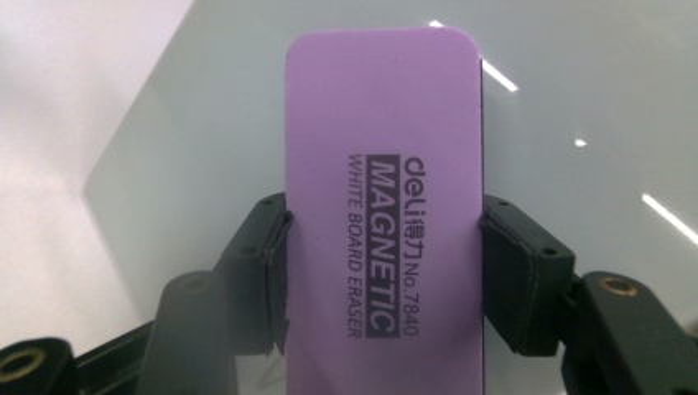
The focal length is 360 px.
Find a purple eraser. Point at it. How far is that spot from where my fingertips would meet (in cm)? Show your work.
Where the fingertips would meet: pixel (376, 224), depth ≈ 11.2 cm
Purple eraser: pixel (384, 102), depth ≈ 8.6 cm
Ahead = object depth − fingertip depth = 8.6 − 11.2 = -2.6 cm
Right of the fingertips ≈ 0.0 cm
Down from the fingertips ≈ -3.1 cm
Straight-line distance = √(ahead² + right² + down²) = √((-2.6)² + 0.0² + (-3.1)²) = 4.0 cm
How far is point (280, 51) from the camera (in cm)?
14.7
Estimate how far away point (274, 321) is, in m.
0.075
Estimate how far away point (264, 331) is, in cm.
7.3
